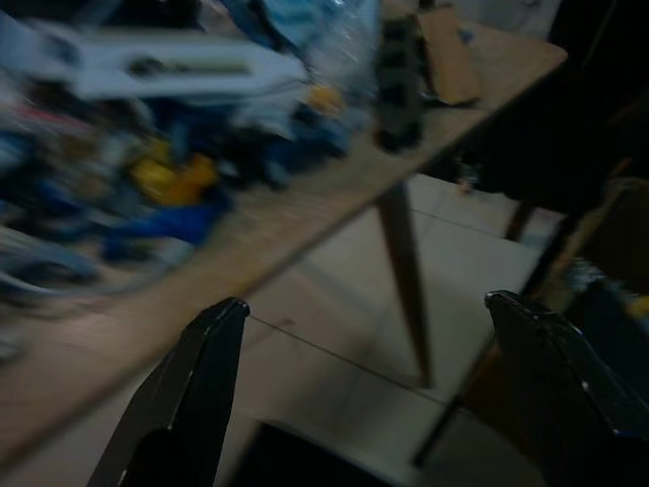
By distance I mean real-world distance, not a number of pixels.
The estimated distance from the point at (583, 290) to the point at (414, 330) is 30.9 cm.
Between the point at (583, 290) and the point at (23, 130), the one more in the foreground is the point at (23, 130).
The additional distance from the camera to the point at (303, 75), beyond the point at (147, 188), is 4.8 cm.
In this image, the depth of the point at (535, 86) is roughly 40.8 cm.
